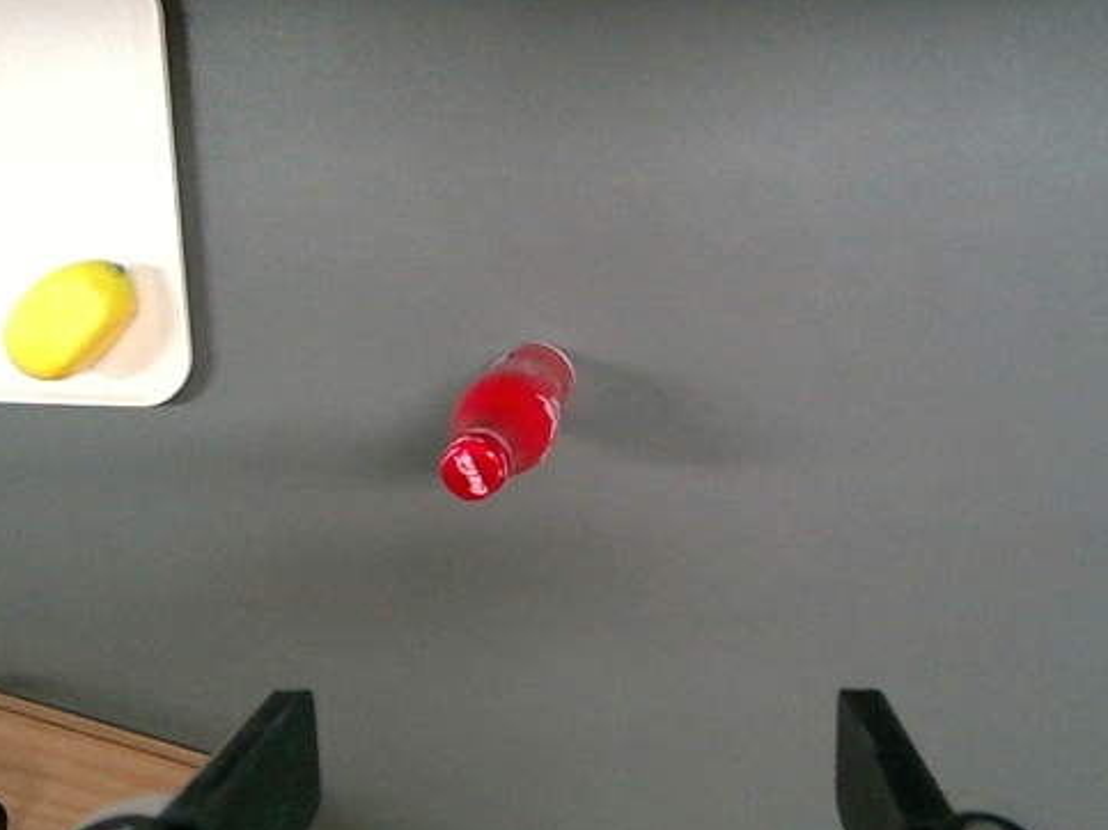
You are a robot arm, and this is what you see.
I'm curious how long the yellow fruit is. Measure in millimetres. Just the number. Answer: 80
